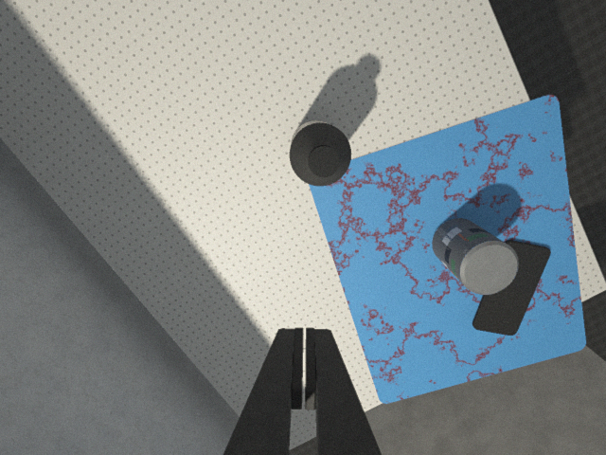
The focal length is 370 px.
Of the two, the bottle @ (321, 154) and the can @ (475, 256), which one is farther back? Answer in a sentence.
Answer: Looking at the bottle @ (321, 154) and the can @ (475, 256), the one further back is the can.
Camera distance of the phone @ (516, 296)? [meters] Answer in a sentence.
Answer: From the viewpoint of this photo, the phone @ (516, 296) is 0.59 meters away.
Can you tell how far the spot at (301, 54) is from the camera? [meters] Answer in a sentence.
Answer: The z-distance from the camera to the spot at (301, 54) is 0.49 meters.
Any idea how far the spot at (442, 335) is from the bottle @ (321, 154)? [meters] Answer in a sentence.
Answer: Going straight from the spot at (442, 335) to the bottle @ (321, 154) covers 0.42 meters.
